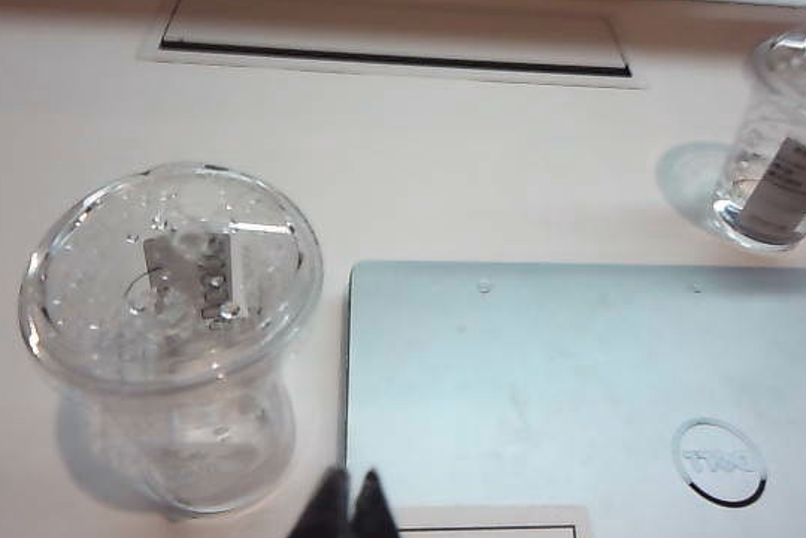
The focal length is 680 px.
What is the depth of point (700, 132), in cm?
50.8
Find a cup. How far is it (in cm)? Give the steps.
Location: (170, 289)
Edge pixels: (20, 308), (283, 353)
Apparent size = sqrt((283 - 20)^2 + (353 - 308)^2) = 267 px
Real size ≈ 7.9 cm
Depth = focal length * real size / apparent size = 680 * 7.9 / 267 = 20.1 cm
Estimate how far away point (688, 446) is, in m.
0.302
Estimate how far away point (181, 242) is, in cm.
22.5
